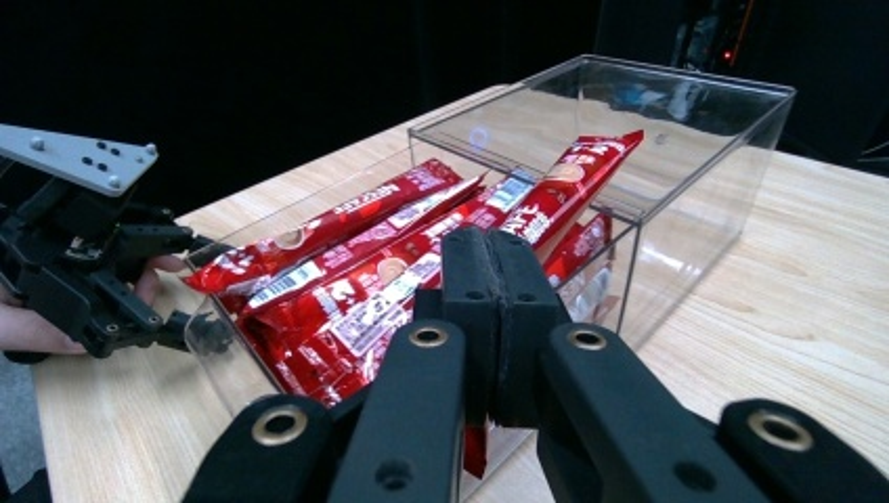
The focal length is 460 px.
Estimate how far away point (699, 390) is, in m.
0.25
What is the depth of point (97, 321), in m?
0.25
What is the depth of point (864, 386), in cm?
24.1
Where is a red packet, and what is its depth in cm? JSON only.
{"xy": [246, 267], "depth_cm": 20.2}
